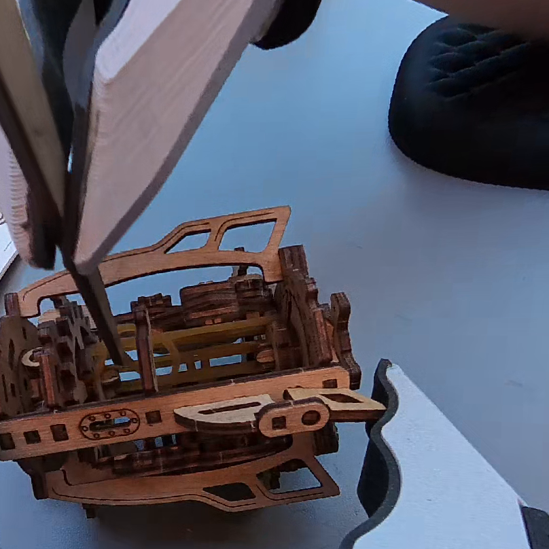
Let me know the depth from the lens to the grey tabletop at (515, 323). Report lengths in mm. The grey tabletop at (515, 323) sits about 219mm away.
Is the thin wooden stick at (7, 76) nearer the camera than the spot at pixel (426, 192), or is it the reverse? Going with the thin wooden stick at (7, 76).
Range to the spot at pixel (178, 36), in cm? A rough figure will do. Estimated at 9cm.
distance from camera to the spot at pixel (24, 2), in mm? Approximately 83mm.
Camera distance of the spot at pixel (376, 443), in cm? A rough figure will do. I'd estimate 10cm.
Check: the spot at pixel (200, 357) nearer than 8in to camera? Yes.
